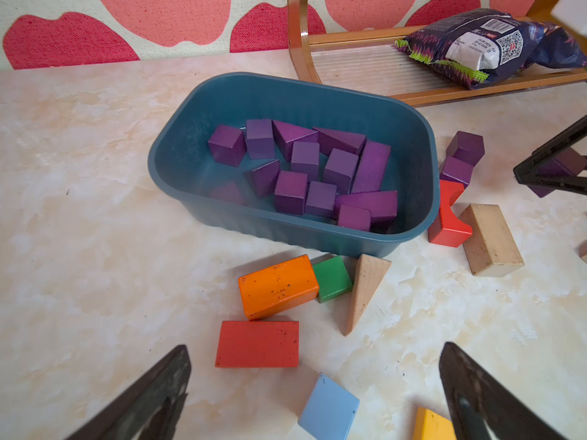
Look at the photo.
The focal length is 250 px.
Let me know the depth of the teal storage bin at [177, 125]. 23.9 centimetres
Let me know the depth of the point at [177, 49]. 43.7 centimetres
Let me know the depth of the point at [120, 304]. 22.1 centimetres
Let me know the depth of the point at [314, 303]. 21.5 centimetres
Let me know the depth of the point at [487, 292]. 21.5 centimetres
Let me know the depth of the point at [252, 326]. 19.3 centimetres
